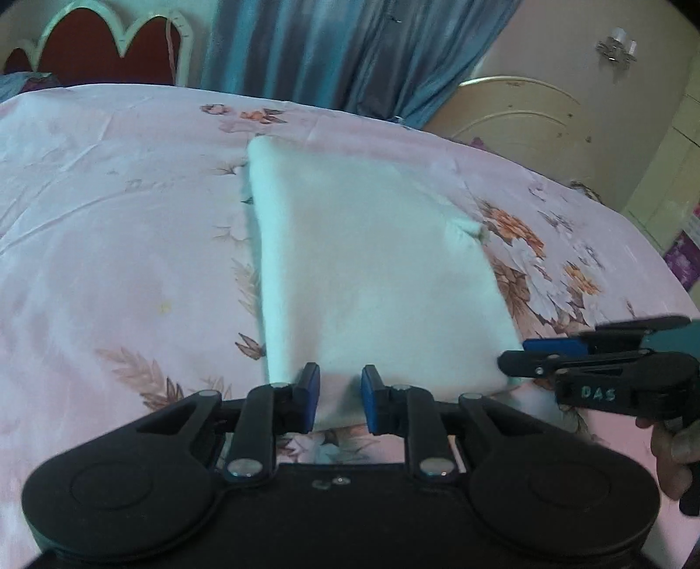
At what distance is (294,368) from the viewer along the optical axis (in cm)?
15.7

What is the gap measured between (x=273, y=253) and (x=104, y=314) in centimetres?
11.3

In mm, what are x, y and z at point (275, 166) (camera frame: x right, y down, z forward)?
(-58, -111, 259)

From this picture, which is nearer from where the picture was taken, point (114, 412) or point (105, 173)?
point (114, 412)

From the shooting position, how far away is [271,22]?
104.0 centimetres

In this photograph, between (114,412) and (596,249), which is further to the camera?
(596,249)

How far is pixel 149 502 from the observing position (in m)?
0.043

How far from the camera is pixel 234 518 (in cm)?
4.6

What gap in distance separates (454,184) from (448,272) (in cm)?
25.8

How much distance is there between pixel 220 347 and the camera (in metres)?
0.165

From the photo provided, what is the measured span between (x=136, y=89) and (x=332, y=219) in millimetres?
492

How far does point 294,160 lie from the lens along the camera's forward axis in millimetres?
272

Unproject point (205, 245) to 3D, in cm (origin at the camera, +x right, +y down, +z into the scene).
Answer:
(-9.7, -3.6, 21.4)

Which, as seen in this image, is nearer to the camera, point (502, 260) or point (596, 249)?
point (502, 260)

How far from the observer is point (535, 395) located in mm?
201

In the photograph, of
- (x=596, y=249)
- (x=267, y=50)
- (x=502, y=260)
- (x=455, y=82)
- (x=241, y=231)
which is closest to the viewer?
(x=241, y=231)

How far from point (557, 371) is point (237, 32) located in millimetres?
1640

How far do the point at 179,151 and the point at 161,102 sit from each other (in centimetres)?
17.6

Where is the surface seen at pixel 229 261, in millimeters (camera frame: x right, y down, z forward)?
(-77, -24, 210)

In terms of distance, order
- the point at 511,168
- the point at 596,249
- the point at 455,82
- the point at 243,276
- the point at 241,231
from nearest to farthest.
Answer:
1. the point at 243,276
2. the point at 241,231
3. the point at 596,249
4. the point at 511,168
5. the point at 455,82

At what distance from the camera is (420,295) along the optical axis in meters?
0.214

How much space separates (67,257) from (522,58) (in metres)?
2.019

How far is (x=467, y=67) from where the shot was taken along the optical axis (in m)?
1.247
